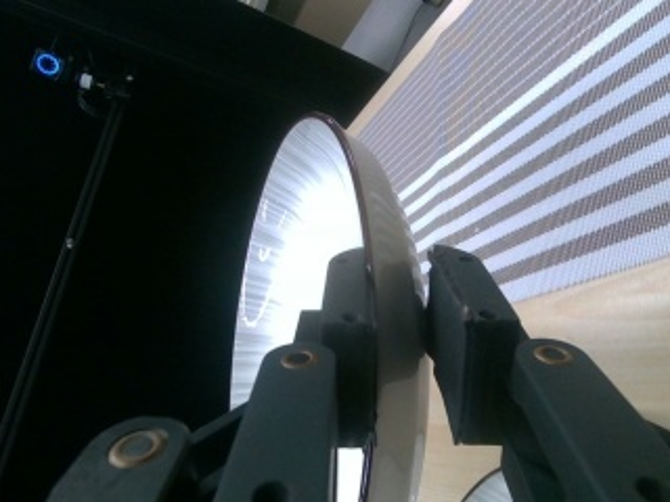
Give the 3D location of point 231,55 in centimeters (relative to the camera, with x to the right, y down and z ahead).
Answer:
(-35.1, -66.9, 156.8)

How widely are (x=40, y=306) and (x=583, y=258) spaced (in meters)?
1.406

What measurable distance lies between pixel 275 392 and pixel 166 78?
1.690 meters

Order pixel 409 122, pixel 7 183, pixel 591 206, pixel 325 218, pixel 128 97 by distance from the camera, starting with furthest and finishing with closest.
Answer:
pixel 128 97
pixel 7 183
pixel 409 122
pixel 591 206
pixel 325 218

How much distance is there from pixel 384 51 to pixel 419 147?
208.4 centimetres

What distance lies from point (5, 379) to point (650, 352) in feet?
4.736

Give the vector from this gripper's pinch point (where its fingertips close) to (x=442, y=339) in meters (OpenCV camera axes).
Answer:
(0.006, 0.009, -0.024)

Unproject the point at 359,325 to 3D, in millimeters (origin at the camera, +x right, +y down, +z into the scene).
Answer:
(4, 13, 77)

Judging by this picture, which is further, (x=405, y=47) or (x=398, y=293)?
(x=405, y=47)

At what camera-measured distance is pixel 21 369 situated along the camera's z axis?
1.214 meters

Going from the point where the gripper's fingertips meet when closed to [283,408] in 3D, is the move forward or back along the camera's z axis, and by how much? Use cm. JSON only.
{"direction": "back", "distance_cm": 5.1}

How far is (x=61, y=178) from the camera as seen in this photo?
54.73 inches

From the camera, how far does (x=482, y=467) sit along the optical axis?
11.17 inches

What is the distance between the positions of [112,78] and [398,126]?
132.5cm

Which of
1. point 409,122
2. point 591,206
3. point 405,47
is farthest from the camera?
point 405,47

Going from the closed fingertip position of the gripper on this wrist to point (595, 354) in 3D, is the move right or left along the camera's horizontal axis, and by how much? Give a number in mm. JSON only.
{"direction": "right", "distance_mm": 121}

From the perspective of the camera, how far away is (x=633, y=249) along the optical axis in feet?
0.727

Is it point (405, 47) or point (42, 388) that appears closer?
point (42, 388)

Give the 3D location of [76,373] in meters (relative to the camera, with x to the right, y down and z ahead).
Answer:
(-0.710, 0.338, 1.282)

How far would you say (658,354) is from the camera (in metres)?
0.200

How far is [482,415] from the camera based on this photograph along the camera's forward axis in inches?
3.03

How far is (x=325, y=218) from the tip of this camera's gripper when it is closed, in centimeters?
10.2

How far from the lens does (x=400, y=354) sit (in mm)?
90

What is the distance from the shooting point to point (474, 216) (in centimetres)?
34.7

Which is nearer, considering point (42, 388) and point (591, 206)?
point (591, 206)

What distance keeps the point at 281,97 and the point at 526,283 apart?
1513 millimetres

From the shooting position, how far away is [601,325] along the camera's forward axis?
229mm
